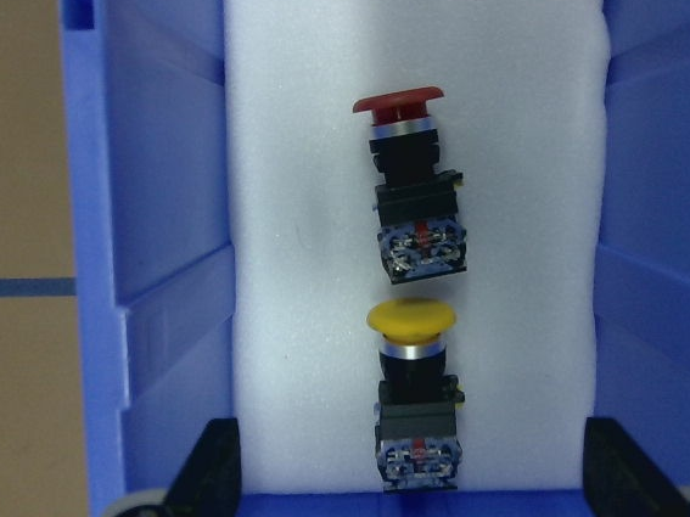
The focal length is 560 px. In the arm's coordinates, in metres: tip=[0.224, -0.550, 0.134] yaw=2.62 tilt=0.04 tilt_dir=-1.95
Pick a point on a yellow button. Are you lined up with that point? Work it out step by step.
Yellow button: at (409, 321)
Where the gripper would land: (405, 350)
Error right in the picture ≈ 0.002 m
Error up in the picture ≈ 0.013 m
Picture right, in the arm's axes = (cos(yaw), sin(yaw)) = (cos(2.62), sin(2.62)) = (-0.867, 0.498)
Picture up, in the arm's axes = (-sin(yaw), cos(yaw)) = (-0.498, -0.867)
Move = error right × picture right + error up × picture up = 0.002 × (-0.867, 0.498) + 0.013 × (-0.498, -0.867) = (-0.008, -0.010) m
Goal = tip + move = (0.224, -0.550) + (-0.008, -0.010) = (0.216, -0.560) m
Distance to move = √((-0.008)² + (-0.010)²) = 0.013 m
Lined up (within 0.02 m)? 0.013 < 0.02, so yes
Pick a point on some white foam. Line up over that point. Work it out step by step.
White foam: at (336, 23)
Where the gripper would land: (405, 350)
Error right in the picture ≈ -0.028 m
Error up in the picture ≈ 0.142 m
Picture right, in the arm's axes = (cos(yaw), sin(yaw)) = (cos(2.62), sin(2.62)) = (-0.867, 0.498)
Picture up, in the arm's axes = (-sin(yaw), cos(yaw)) = (-0.498, -0.867)
Move = error right × picture right + error up × picture up = -0.028 × (-0.867, 0.498) + 0.142 × (-0.498, -0.867) = (-0.046, -0.137) m
Goal = tip + move = (0.224, -0.550) + (-0.046, -0.137) = (0.178, -0.687) m
Distance to move = √((-0.046)² + (-0.137)²) = 0.145 m
Already lined up (within 0.02 m)? 0.145 ≥ 0.02, so no
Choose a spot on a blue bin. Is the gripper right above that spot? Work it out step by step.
Blue bin: at (677, 274)
Where the gripper would land: (405, 350)
Error right in the picture ≈ 0.094 m
Error up in the picture ≈ 0.037 m
Picture right, in the arm's axes = (cos(yaw), sin(yaw)) = (cos(2.62), sin(2.62)) = (-0.867, 0.498)
Picture up, in the arm's axes = (-sin(yaw), cos(yaw)) = (-0.498, -0.867)
Move = error right × picture right + error up × picture up = 0.094 × (-0.867, 0.498) + 0.037 × (-0.498, -0.867) = (-0.100, 0.015) m
Goal = tip + move = (0.224, -0.550) + (-0.100, 0.015) = (0.124, -0.535) m
Distance to move = √((-0.100)² + 0.015²) = 0.101 m
Lined up (within 0.02 m)? 0.101 ≥ 0.02, so no
